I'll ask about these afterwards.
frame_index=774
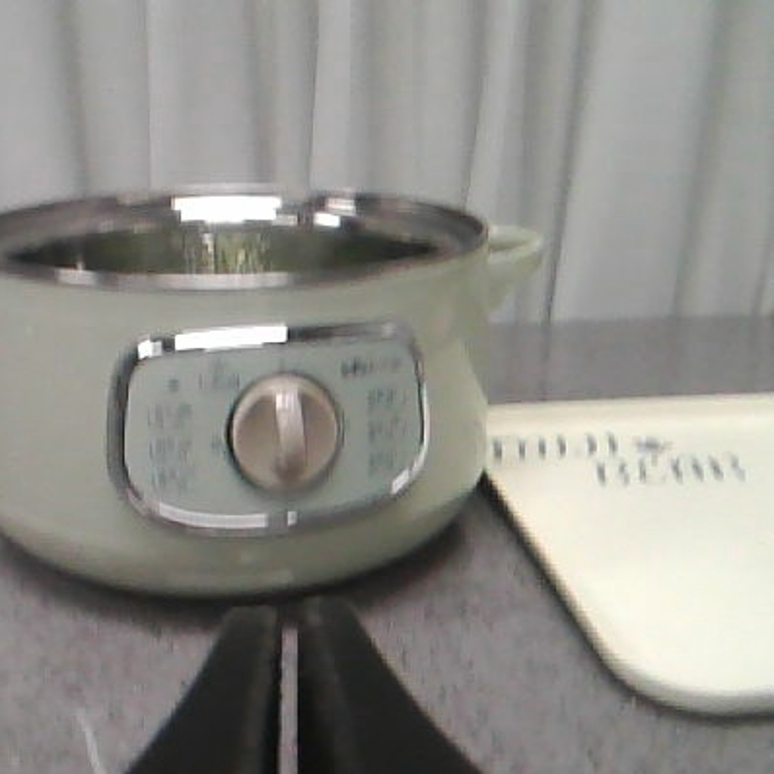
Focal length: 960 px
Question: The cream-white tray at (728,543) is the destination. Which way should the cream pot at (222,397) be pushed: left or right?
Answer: Right.

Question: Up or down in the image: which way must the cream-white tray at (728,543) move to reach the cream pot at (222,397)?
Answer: Up.

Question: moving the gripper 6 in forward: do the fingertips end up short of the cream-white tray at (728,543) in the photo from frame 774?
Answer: Yep.

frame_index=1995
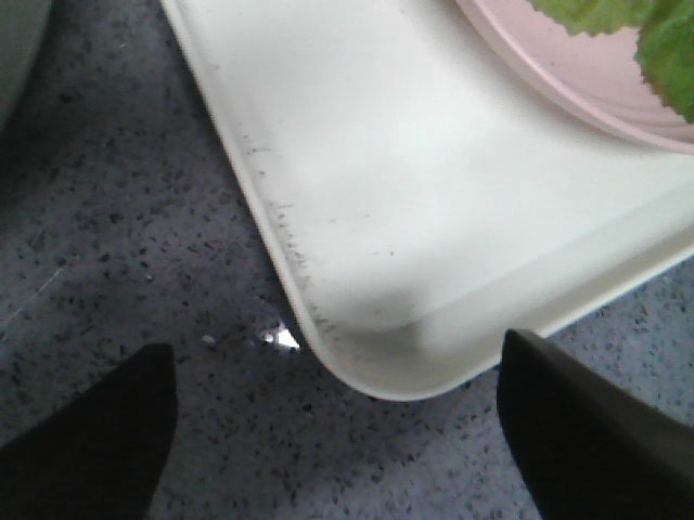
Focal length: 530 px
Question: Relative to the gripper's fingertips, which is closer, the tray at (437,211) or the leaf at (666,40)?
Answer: The tray.

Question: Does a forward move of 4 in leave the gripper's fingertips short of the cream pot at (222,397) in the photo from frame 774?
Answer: Yep.

